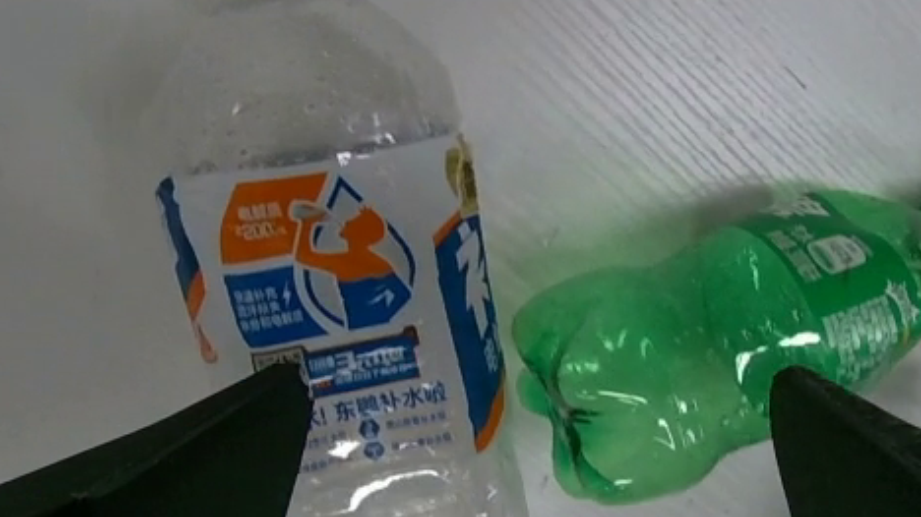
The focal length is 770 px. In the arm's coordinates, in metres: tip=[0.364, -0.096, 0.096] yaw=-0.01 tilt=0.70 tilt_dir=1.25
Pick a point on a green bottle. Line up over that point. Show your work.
Green bottle: at (758, 335)
Where the gripper would land: (509, 338)
Error right in the image ≈ 0.061 m
Error up in the image ≈ -0.002 m
Image right, in the arm's axes = (cos(yaw), sin(yaw)) = (cos(-0.01), sin(-0.01)) = (1.000, -0.010)
Image up, in the arm's axes = (-sin(yaw), cos(yaw)) = (0.010, 1.000)
Move = error right × image right + error up × image up = 0.061 × (1.000, -0.010) + (-0.002) × (0.010, 1.000) = (0.061, -0.003) m
Target = tip + move = (0.364, -0.096) + (0.061, -0.003) = (0.425, -0.099) m
Length of the move = √(0.061² + (-0.003)²) = 0.061 m
Lined up to begin with (within 0.02 m)? 0.061 ≥ 0.02, so no
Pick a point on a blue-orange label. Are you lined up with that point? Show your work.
Blue-orange label: at (355, 325)
Where the gripper would land: (509, 338)
Error right in the image ≈ -0.033 m
Error up in the image ≈ 0.009 m
Image right, in the arm's axes = (cos(yaw), sin(yaw)) = (cos(-0.01), sin(-0.01)) = (1.000, -0.010)
Image up, in the arm's axes = (-sin(yaw), cos(yaw)) = (0.010, 1.000)
Move = error right × image right + error up × image up = -0.033 × (1.000, -0.010) + 0.009 × (0.010, 1.000) = (-0.033, 0.009) m
Target = tip + move = (0.364, -0.096) + (-0.033, 0.009) = (0.331, -0.087) m
Length of the move = √((-0.033)² + 0.009²) = 0.034 m
Lined up (within 0.02 m)? 0.034 ≥ 0.02, so no
